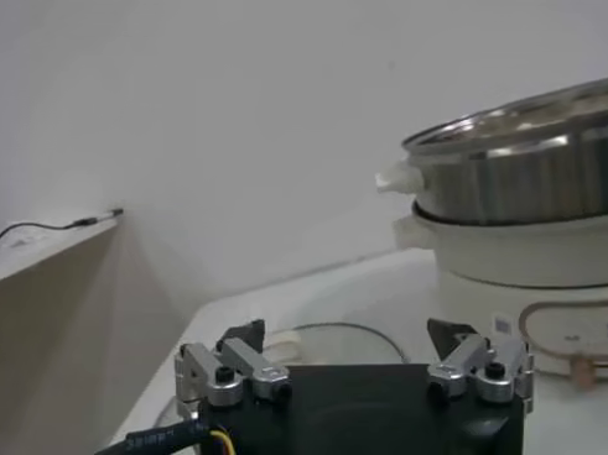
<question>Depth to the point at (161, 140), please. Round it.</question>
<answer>29 inches</answer>
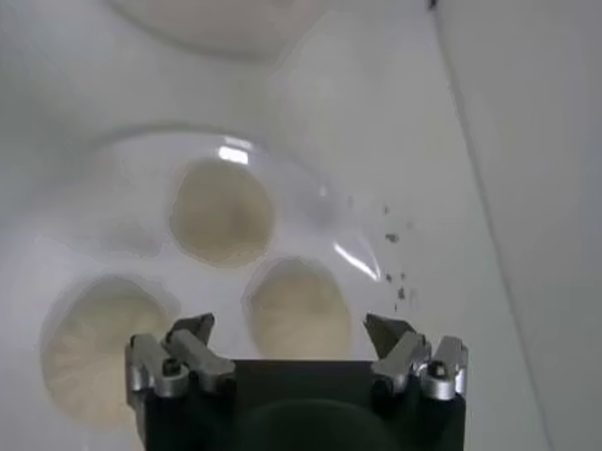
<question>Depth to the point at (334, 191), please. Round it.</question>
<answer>14 inches</answer>
